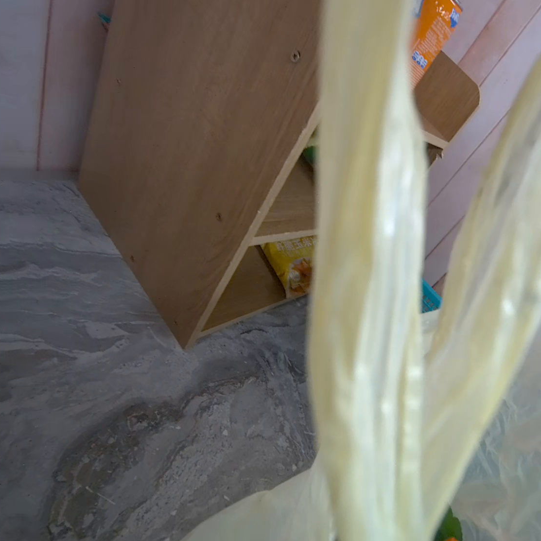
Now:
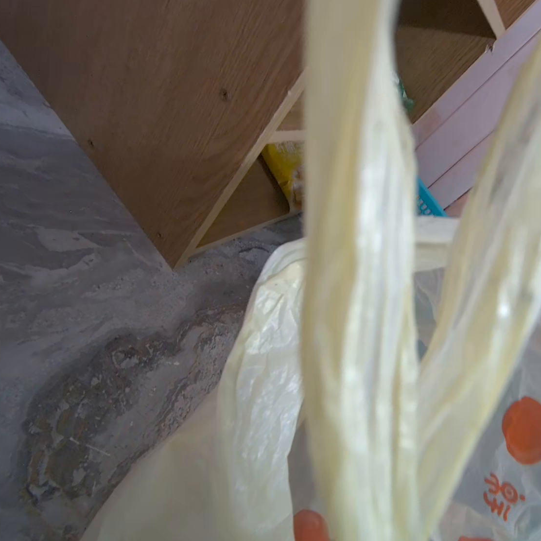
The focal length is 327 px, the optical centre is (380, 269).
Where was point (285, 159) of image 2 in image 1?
[284, 255]
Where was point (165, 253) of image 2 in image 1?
[178, 337]
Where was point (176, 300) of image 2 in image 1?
[183, 375]
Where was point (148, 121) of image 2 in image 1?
[171, 239]
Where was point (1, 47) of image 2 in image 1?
[82, 199]
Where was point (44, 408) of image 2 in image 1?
[70, 461]
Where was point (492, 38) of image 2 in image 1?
[439, 149]
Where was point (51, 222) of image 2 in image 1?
[97, 317]
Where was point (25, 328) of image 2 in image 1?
[66, 397]
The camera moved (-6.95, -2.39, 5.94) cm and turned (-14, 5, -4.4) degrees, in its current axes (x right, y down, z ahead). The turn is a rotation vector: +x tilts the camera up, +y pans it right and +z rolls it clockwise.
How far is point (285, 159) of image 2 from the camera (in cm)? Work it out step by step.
Same point in image 1: (284, 255)
Lens distortion: small, but non-square pixels can throw off triangulation
Estimated depth ~ 44.3 cm
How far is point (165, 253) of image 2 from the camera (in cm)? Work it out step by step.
Same point in image 1: (178, 337)
Lens distortion: small
With the camera's turn undone = (178, 337) rotated by (14, -5, 4.4) degrees = (138, 240)
Disparity in x = 138 - 165 = -27 px
Pixels from centre = 138 - 380 = -242 px
Depth = (focal length * move right - pixels from centre * move ahead) / disparity = (327 * (-6.95) - (-242) * 5.94) / (-27) = (-2272.65 - (-1437.48)) / (-27) = -835.17 / (-27) = 30.9 cm
